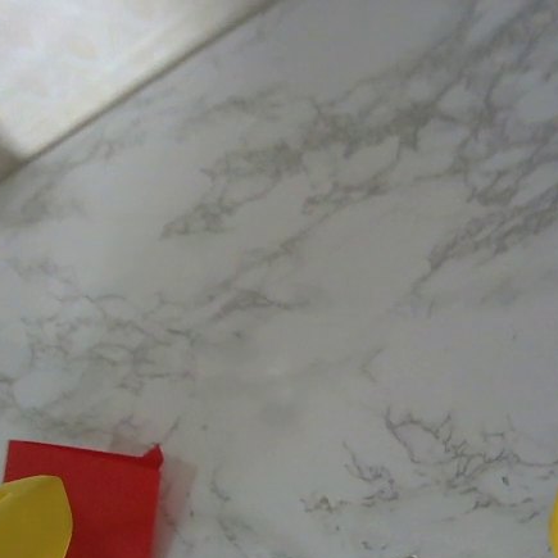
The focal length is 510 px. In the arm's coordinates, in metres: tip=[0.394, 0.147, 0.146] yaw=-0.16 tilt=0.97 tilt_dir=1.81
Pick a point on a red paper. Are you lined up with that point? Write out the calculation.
Red paper: pixel (112, 488)
Where the gripper would land, going straight down: (479, 528)
Error right in the image ≈ -0.183 m
Error up in the image ≈ 0.021 m
Image right, in the arm's axes = (cos(yaw), sin(yaw)) = (cos(-0.16), sin(-0.16)) = (0.987, -0.159)
Image up, in the arm's axes = (-sin(yaw), cos(yaw)) = (0.159, 0.987)
Move = error right * image right + error up * image up = -0.183 * (0.987, -0.159) + 0.021 * (0.159, 0.987) = (-0.177, 0.050) m
New position = tip + move = (0.394, 0.147) + (-0.177, 0.050) = (0.217, 0.197) m
Distance to move = sqrt((-0.177)^2 + 0.050^2) = 0.184 m
Lined up (within 0.02 m)? 0.184 >= 0.02, so no
